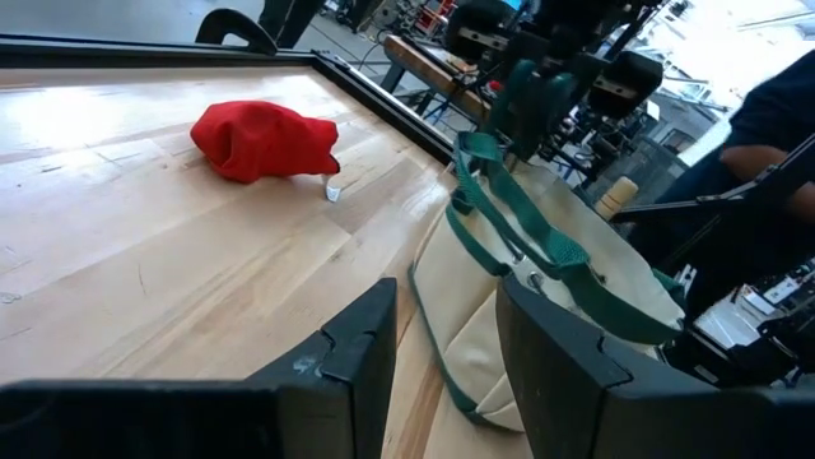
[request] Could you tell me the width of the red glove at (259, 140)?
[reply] It's about 65 millimetres across.
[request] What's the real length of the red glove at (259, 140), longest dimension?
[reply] 125 millimetres or so.
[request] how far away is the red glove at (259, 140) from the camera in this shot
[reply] Approximately 347 millimetres.
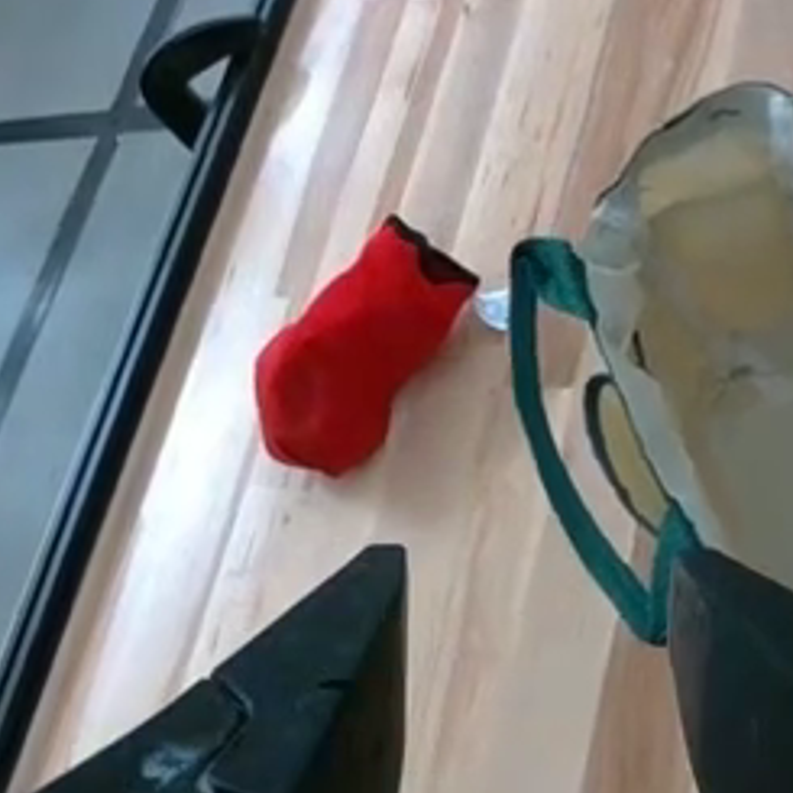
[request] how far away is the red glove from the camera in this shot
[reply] Approximately 514 millimetres.
